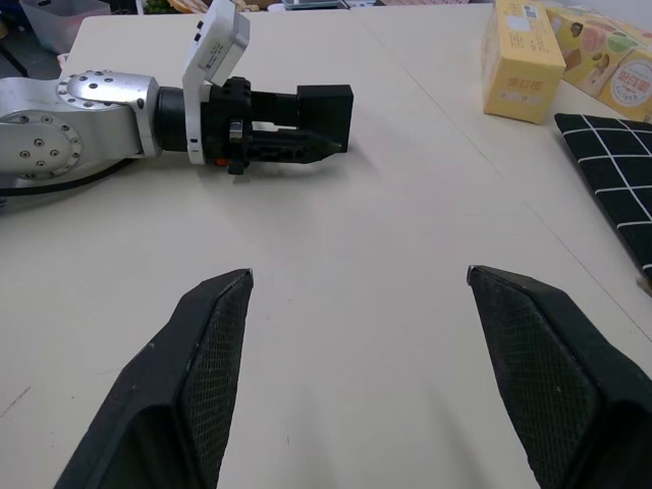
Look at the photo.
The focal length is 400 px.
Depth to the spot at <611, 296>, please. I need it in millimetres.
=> ~270 millimetres
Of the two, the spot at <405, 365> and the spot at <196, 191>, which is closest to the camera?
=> the spot at <405, 365>
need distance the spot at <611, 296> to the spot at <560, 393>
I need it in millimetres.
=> ~259 millimetres
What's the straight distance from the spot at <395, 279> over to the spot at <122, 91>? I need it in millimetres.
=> ~231 millimetres
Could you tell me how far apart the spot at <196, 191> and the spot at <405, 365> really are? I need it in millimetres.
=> ~200 millimetres
